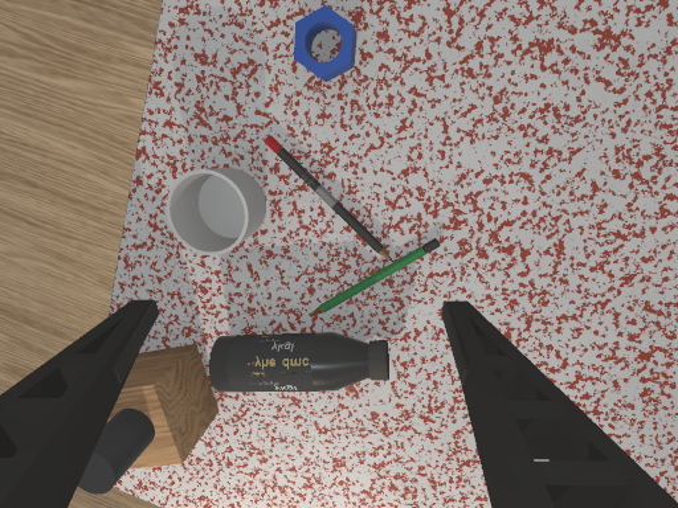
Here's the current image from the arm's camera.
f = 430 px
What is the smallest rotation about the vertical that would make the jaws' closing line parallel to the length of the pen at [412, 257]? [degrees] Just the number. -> 34
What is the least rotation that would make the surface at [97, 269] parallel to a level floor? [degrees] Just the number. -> 0
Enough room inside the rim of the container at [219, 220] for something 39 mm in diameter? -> Yes
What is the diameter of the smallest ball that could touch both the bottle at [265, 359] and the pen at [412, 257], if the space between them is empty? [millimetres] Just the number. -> 12
